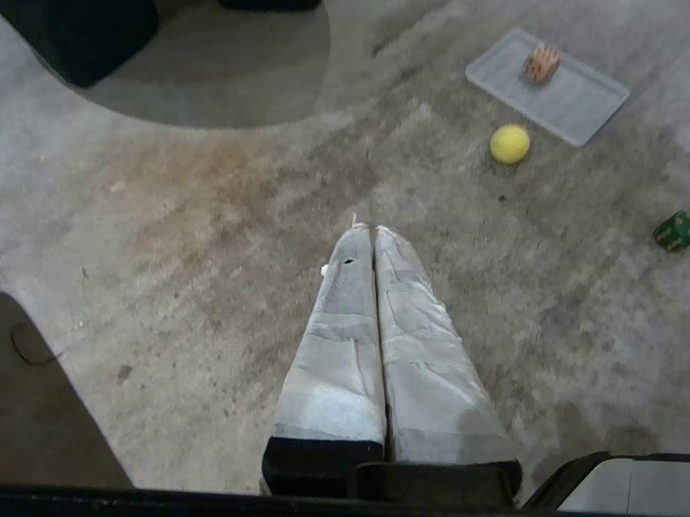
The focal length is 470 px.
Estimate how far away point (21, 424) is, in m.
0.67
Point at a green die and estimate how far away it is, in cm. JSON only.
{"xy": [679, 232], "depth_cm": 71.8}
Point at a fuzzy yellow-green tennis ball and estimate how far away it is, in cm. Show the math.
Pixel: (509, 142)
Endpoints: (495, 158), (524, 129)
Size in the image = sqrt((524 - 495)^2 + (158 - 129)^2) = 41 px
Real size: about 6.8 cm
Distance = focal length * real size / size in the image = 470 * 6.8 / 41 = 78.0 cm
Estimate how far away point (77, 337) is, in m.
0.73
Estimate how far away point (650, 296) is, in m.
0.72
